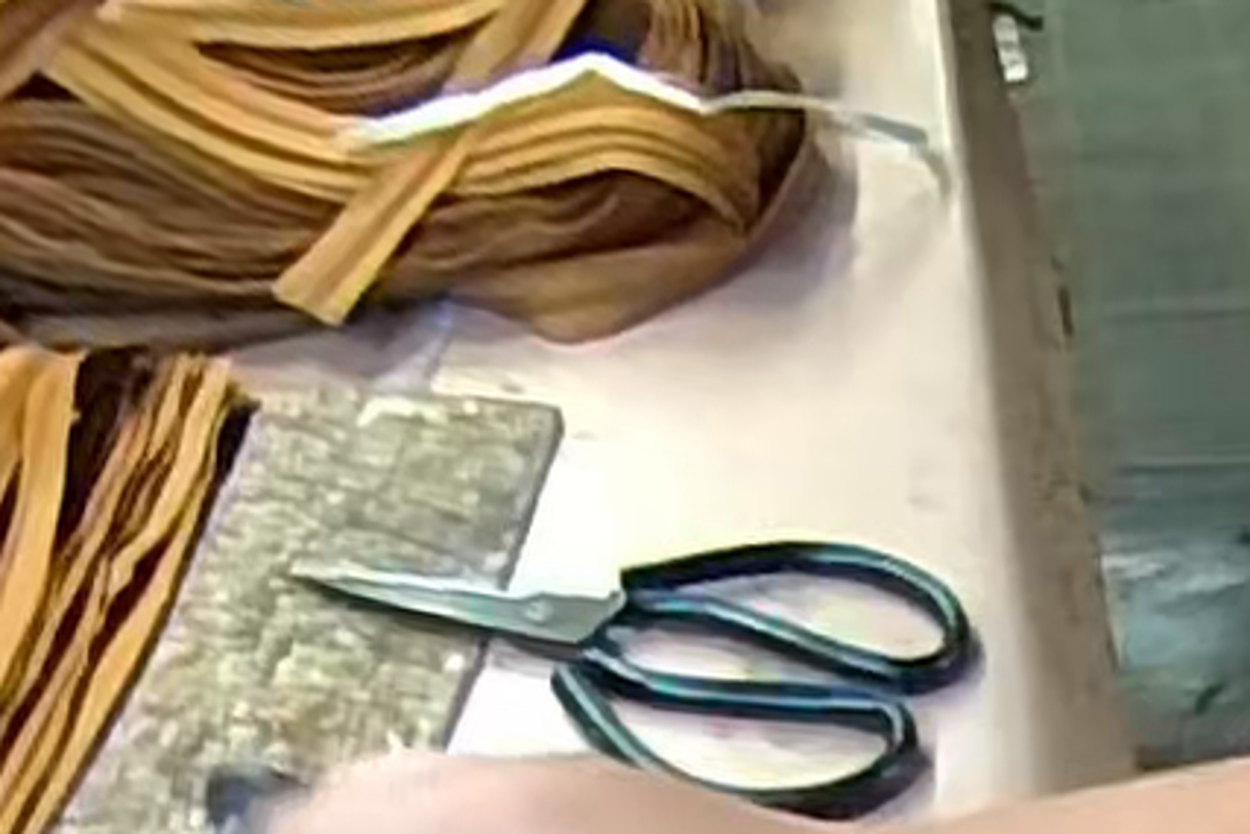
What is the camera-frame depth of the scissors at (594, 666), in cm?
63.0
